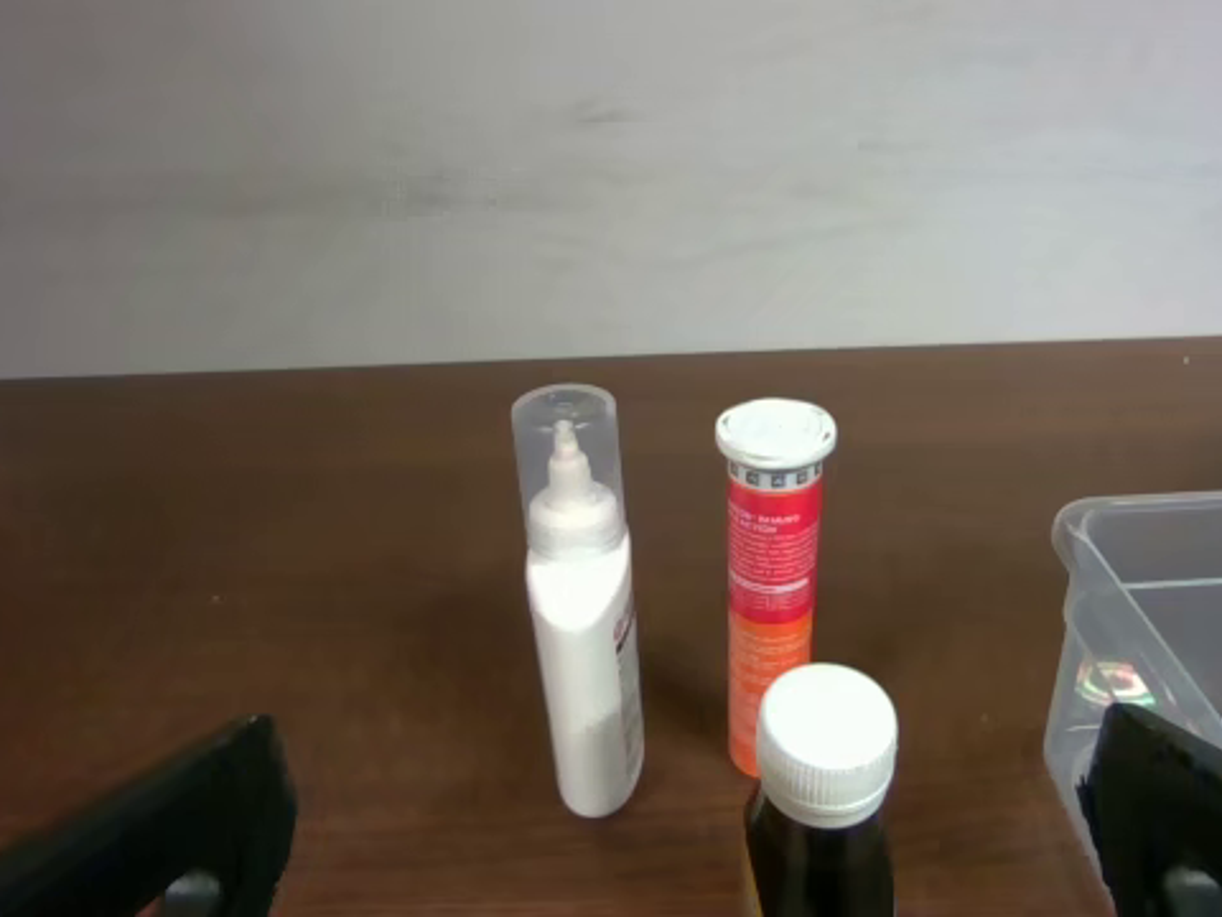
What's the minimum gripper opening that fits around the white bottle @ <579, 561>?
1.1 in
Need to know the nearer one: the white bottle @ <579, 561> or the dark bottle @ <828, 724>.
the dark bottle
